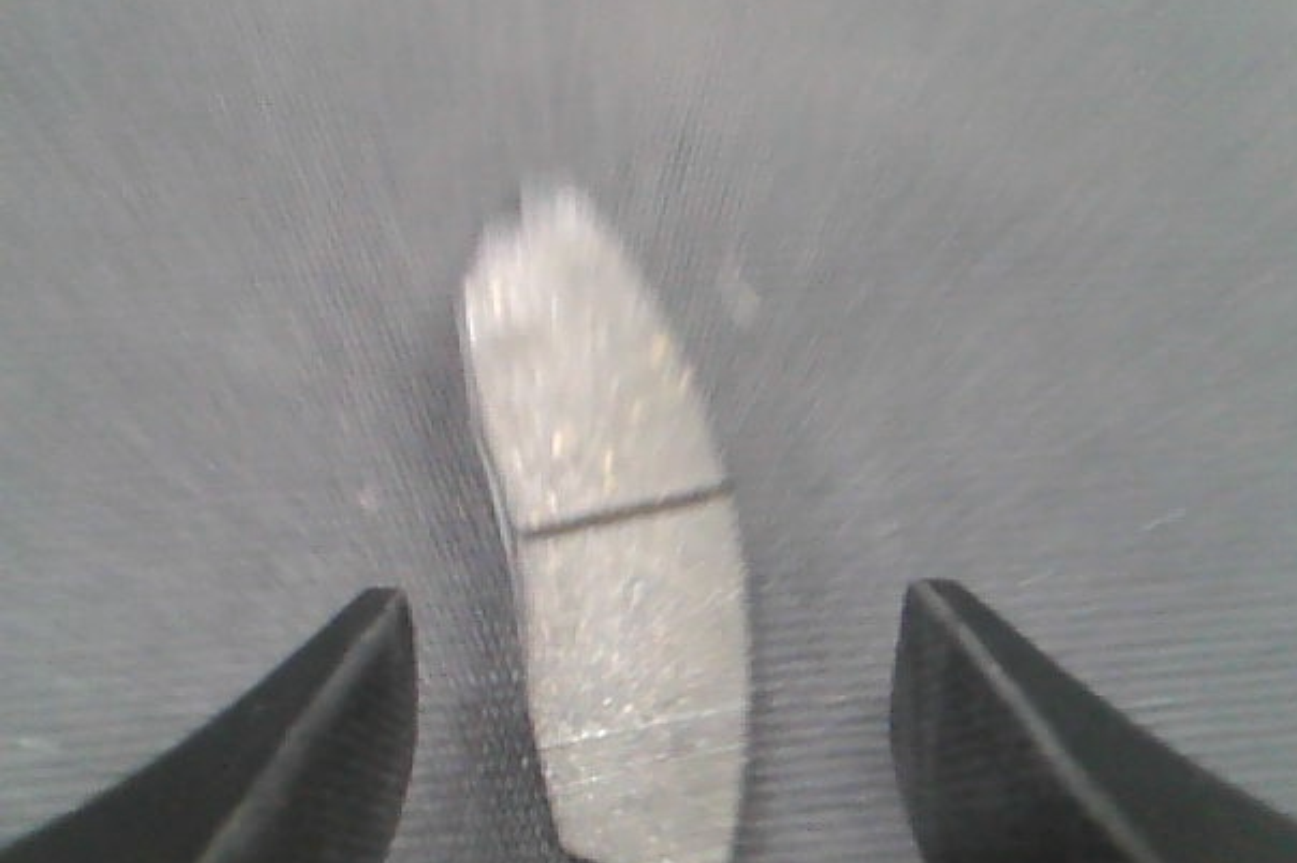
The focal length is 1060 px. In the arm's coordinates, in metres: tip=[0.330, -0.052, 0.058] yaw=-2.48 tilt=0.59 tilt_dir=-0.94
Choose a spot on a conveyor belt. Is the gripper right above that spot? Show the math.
Conveyor belt: at (1074, 245)
Going straight down, the gripper lands at: (649, 646)
Error right in the picture ≈ 0.077 m
Error up in the picture ≈ 0.071 m
Picture right, in the arm's axes = (cos(yaw), sin(yaw)) = (cos(-2.48), sin(-2.48)) = (-0.789, -0.614)
Picture up, in the arm's axes = (-sin(yaw), cos(yaw)) = (0.614, -0.789)
Move = error right × picture right + error up × picture up = 0.077 × (-0.789, -0.614) + 0.071 × (0.614, -0.789) = (-0.017, -0.103) m
Goal = tip + move = (0.330, -0.052) + (-0.017, -0.103) = (0.313, -0.155) m
Distance to move = √((-0.017)² + (-0.103)²) = 0.104 m
Lined up (within 0.02 m)? 0.104 ≥ 0.02, so no
